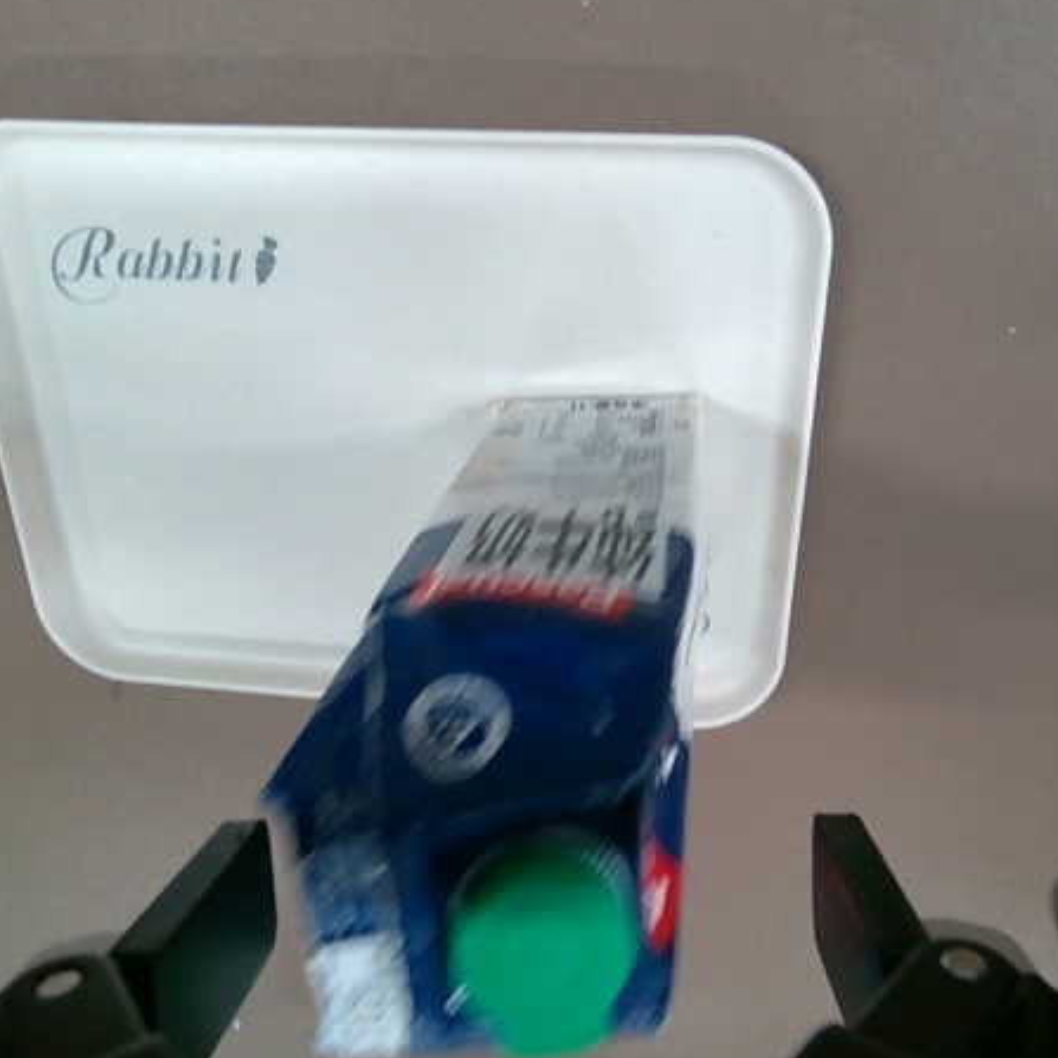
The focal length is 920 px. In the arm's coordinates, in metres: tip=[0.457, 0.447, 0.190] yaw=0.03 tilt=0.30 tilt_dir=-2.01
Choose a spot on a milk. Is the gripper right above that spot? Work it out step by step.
Milk: at (555, 640)
Going straight down, the gripper lands at: (544, 831)
Error right in the image ≈ 0.000 m
Error up in the image ≈ 0.027 m
Image right, in the arm's axes = (cos(yaw), sin(yaw)) = (cos(0.03), sin(0.03)) = (1.000, 0.030)
Image up, in the arm's axes = (-sin(yaw), cos(yaw)) = (-0.030, 1.000)
Move = error right × image right + error up × image up = 0.000 × (1.000, 0.030) + 0.027 × (-0.030, 1.000) = (-0.001, 0.027) m
Goal = tip + move = (0.457, 0.447) + (-0.001, 0.027) = (0.456, 0.474) m
Length of the move = √((-0.001)² + 0.027²) = 0.027 m
Lined up (within 0.02 m)? 0.027 ≥ 0.02, so no
